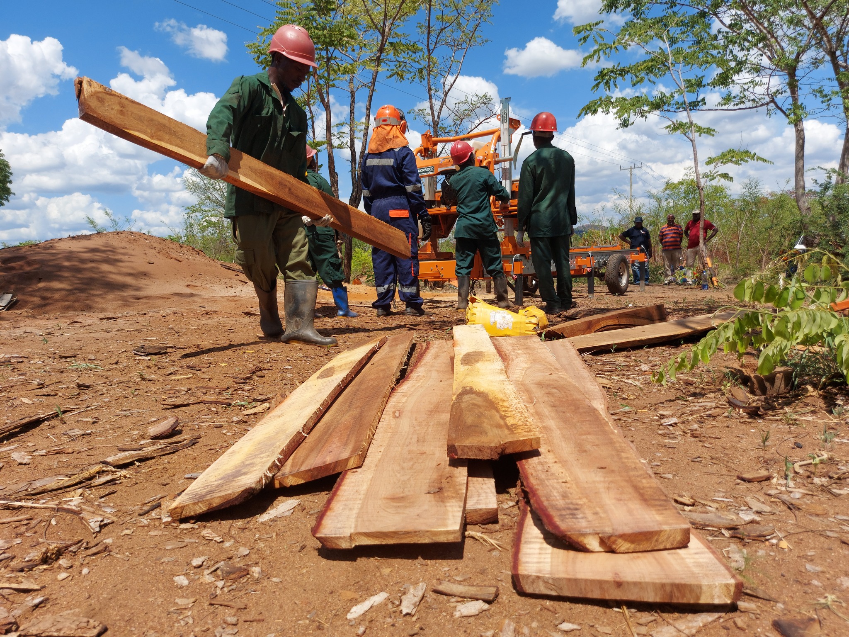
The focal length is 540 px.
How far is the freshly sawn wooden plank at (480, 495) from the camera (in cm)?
164.0
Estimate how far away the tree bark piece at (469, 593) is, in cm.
136.6
